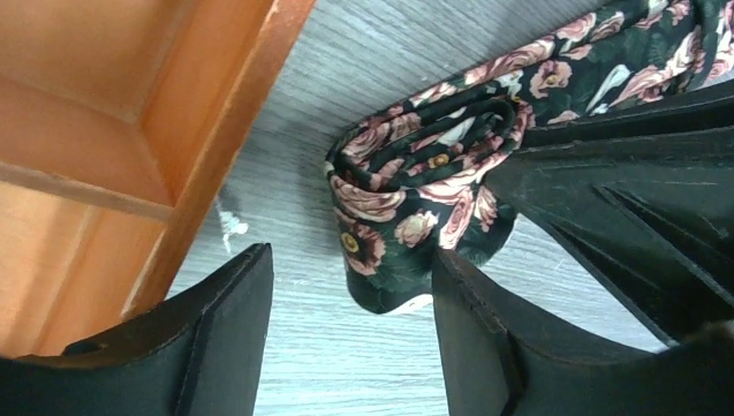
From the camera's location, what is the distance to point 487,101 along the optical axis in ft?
0.565

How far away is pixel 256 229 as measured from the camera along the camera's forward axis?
0.160 metres

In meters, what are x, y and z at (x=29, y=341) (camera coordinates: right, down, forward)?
(-0.093, 0.037, 0.135)

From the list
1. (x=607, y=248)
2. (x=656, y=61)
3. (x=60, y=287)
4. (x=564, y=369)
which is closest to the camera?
(x=564, y=369)

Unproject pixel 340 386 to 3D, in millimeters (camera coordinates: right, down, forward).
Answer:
(-12, 80, 226)

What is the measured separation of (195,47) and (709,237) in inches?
5.59

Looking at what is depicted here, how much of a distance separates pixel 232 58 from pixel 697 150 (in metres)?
0.116

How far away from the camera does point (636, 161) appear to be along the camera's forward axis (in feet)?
0.447

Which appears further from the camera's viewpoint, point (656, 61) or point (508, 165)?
point (656, 61)

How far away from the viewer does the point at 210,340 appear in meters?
0.086

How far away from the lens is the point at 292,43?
8.5cm

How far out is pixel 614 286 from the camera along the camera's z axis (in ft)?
0.505

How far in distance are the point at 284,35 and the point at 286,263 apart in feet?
0.339

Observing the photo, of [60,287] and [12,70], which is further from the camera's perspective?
[60,287]

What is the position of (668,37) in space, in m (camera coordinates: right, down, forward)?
(0.125, -0.071, 0.206)

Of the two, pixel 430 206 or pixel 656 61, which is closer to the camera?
pixel 430 206

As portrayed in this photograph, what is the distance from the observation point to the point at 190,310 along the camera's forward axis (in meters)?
0.092

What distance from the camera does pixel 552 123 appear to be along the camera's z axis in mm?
175

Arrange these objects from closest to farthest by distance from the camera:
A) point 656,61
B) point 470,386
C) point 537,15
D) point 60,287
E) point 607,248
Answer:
point 470,386
point 60,287
point 607,248
point 537,15
point 656,61

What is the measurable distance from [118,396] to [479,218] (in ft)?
0.440

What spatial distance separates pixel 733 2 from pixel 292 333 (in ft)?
0.789

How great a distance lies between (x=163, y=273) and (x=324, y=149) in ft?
0.251

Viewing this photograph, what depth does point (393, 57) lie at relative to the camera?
0.155 meters
